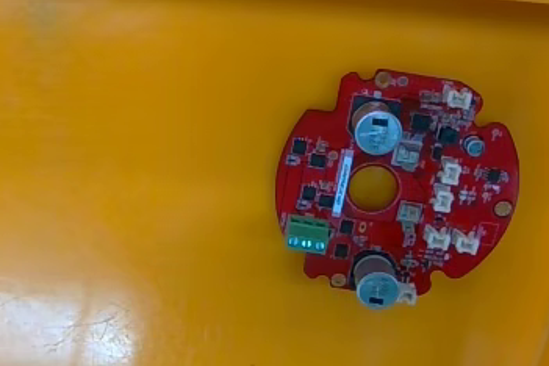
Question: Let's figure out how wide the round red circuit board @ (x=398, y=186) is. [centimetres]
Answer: 9.2 centimetres

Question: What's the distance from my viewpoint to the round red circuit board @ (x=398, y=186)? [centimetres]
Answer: It's roughly 23.5 centimetres from the lens.

